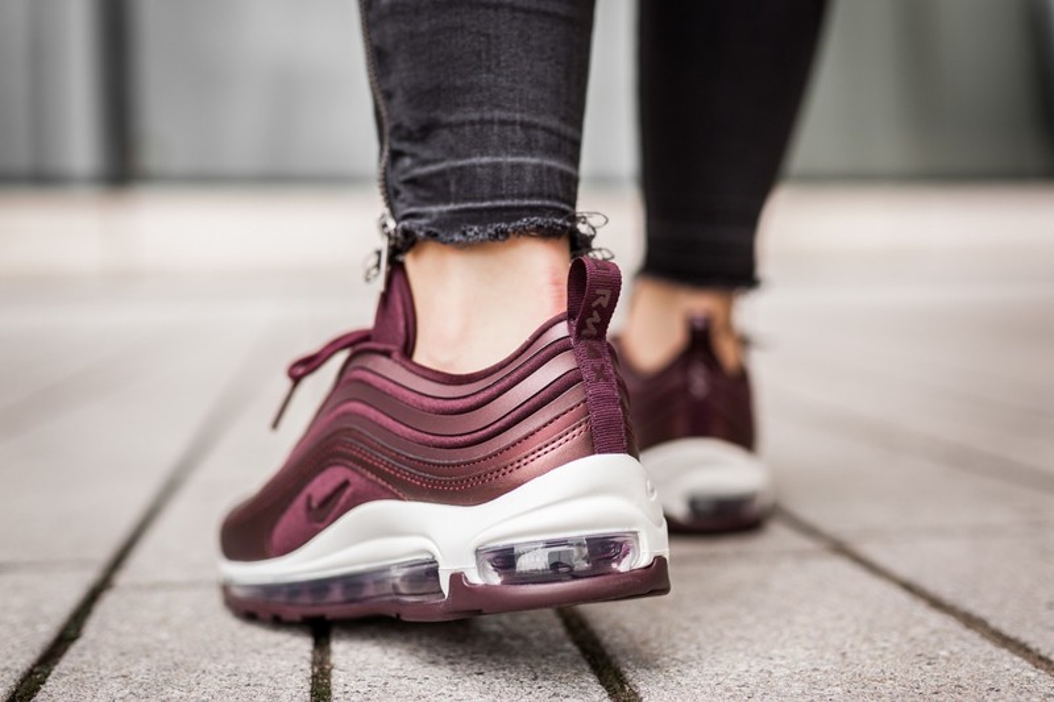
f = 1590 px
How wide is the shoelace where the fingers would close on it in centimeters? Leave out the unit.
Answer: 0.8
Estimate the camera's range to the rubber outsole @ column 472, row 599. Answer in centimeters. Leave out the unit.
Answer: 64.1
